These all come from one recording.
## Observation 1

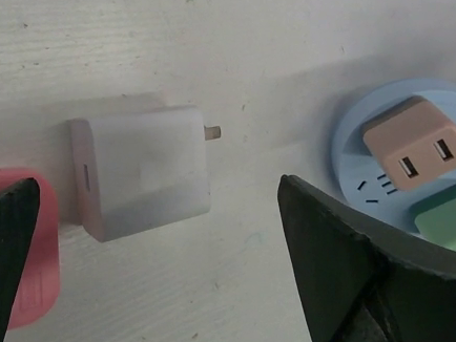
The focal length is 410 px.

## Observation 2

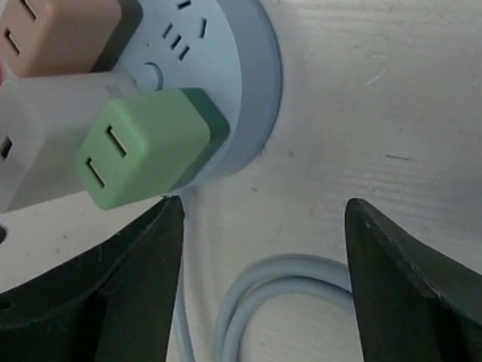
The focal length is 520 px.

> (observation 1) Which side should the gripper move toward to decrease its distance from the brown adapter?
Right.
